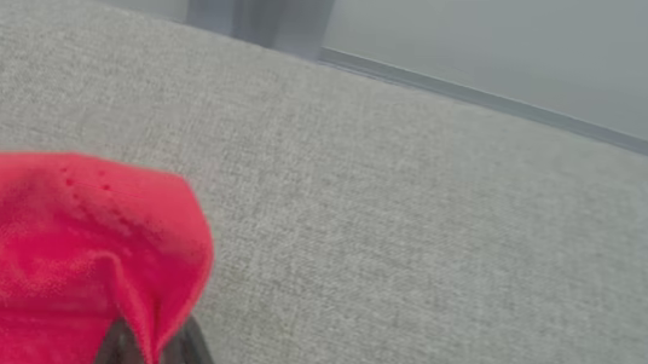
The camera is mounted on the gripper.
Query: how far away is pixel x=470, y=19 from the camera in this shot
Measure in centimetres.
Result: approximately 49.3cm
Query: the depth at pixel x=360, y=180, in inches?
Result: approximately 7.7in
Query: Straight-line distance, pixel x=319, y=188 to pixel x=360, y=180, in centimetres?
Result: approximately 1.2cm
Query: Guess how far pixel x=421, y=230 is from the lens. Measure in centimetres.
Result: approximately 19.7cm
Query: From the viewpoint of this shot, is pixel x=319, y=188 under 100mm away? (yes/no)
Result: no
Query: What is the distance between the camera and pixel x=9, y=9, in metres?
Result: approximately 0.187m
